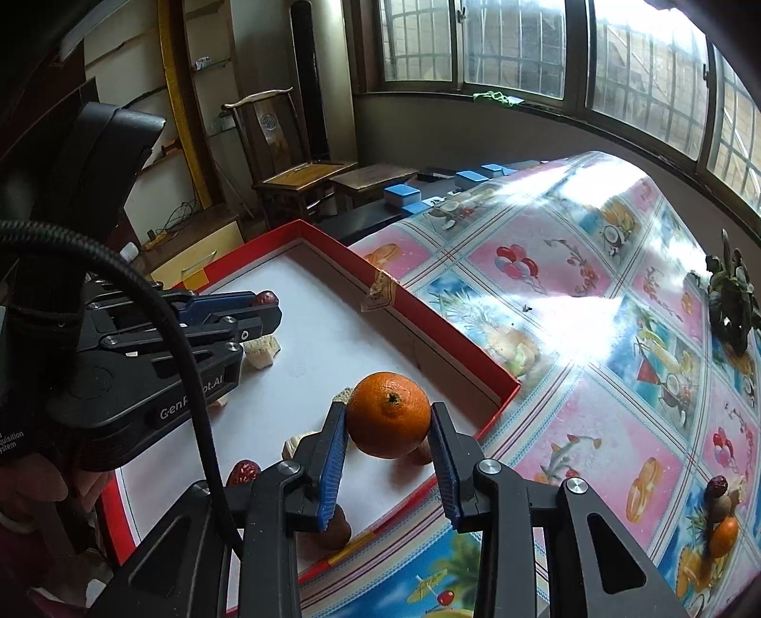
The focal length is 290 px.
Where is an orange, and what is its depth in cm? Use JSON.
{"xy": [386, 408], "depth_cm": 10.2}
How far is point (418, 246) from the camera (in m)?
0.274
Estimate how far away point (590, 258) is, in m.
0.254
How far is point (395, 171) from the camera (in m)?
1.242
